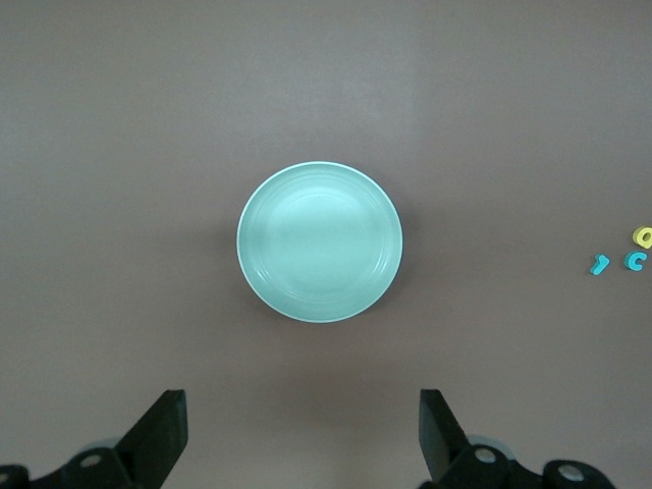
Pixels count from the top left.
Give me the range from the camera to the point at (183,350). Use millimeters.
528 mm

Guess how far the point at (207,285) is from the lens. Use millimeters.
508 mm

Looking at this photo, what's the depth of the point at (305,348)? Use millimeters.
530 mm

